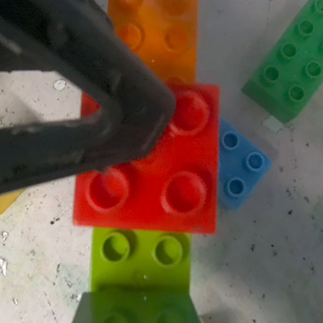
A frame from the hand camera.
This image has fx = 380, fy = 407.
depth at pixel column 259, row 225	22 cm
pixel column 156, row 202 z-depth	8 cm
pixel column 159, row 205 depth from viewpoint	8 cm
pixel column 55, row 259 depth estimate	21 cm
depth of pixel column 71, row 149	7 cm
lens-to-pixel column 35, row 255 distance	21 cm
pixel column 196, row 317 depth	10 cm
